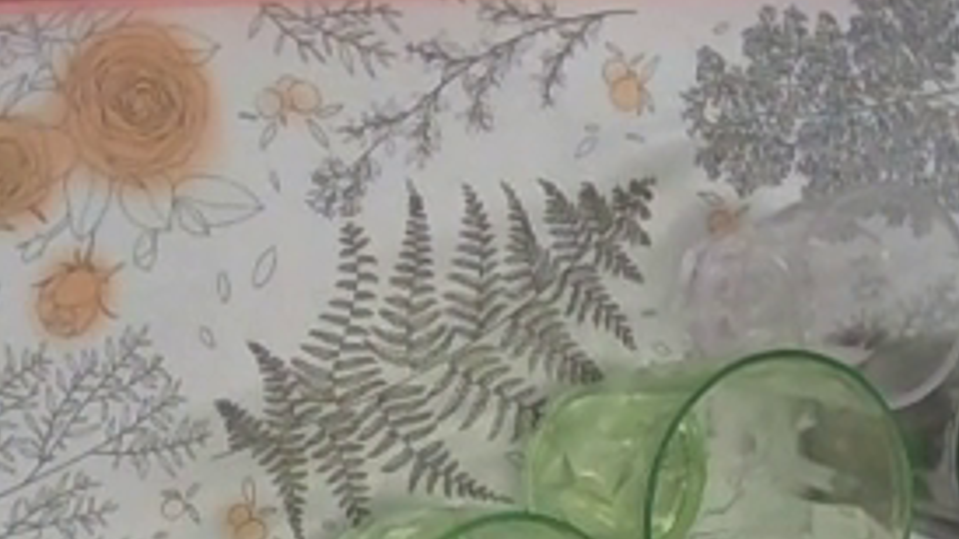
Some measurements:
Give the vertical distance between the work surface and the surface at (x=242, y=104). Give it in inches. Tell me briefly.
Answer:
Its height is 0.0 in.
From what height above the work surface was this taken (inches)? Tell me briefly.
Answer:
The camera is at 15.1 in.
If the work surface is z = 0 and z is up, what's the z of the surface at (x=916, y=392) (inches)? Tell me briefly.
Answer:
Its height is 2.7 in.
